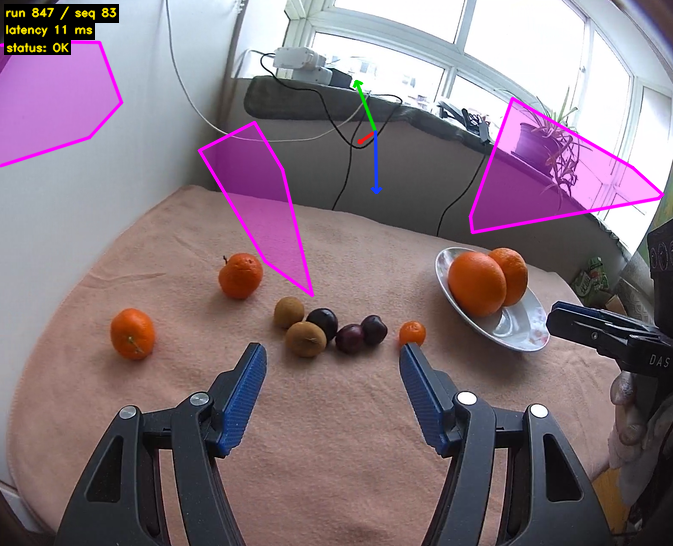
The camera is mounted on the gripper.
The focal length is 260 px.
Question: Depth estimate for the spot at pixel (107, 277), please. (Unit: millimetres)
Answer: 187

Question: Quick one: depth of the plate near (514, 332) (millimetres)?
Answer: 261

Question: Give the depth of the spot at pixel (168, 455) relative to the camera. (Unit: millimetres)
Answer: 104

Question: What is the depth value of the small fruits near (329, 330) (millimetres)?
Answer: 207

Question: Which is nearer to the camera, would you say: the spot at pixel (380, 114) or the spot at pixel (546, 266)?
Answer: spot at pixel (380, 114)

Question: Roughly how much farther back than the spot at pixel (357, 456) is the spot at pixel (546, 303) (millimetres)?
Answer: 218

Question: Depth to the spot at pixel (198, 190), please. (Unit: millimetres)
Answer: 358

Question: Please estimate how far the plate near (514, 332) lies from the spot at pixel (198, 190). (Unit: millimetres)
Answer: 491

